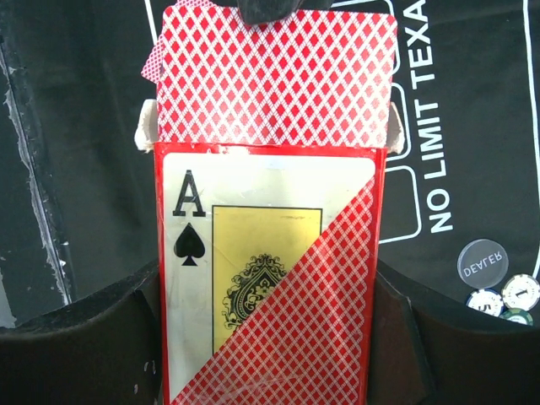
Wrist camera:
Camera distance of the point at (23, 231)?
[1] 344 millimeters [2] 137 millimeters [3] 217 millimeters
1
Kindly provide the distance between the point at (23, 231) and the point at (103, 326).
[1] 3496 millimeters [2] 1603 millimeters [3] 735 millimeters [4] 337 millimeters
4
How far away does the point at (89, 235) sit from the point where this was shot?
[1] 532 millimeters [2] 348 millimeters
2
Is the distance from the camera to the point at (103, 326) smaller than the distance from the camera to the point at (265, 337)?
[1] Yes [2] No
1
